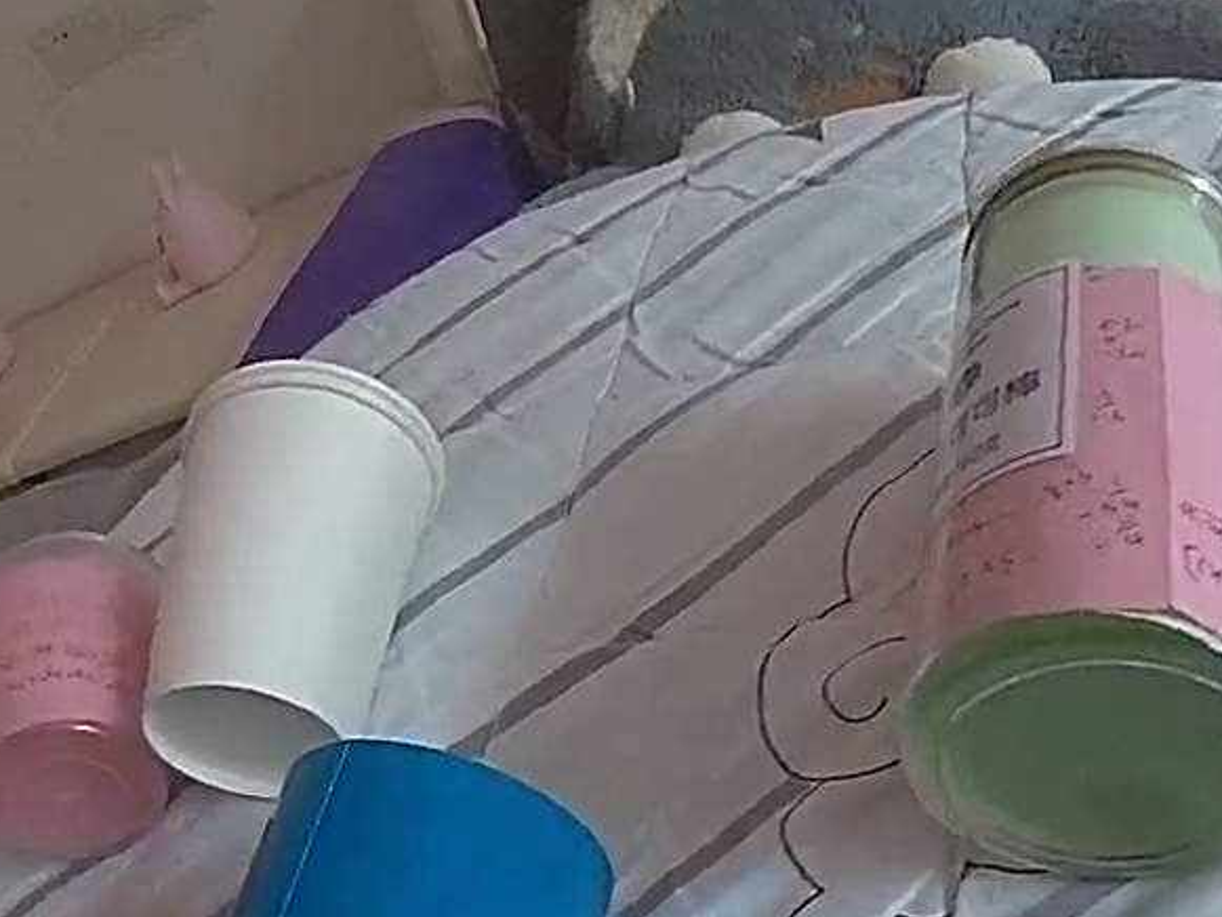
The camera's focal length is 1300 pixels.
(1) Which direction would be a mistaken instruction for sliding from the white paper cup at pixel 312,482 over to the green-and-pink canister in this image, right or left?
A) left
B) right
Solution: A
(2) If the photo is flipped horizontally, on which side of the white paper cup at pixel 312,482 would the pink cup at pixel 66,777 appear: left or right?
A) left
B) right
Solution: B
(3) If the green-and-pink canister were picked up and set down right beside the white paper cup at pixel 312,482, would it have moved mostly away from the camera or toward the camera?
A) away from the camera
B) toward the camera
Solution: A
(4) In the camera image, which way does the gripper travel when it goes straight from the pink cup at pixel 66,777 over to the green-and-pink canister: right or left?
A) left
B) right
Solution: B
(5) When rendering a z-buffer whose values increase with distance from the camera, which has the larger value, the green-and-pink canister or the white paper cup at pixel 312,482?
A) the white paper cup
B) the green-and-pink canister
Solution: A
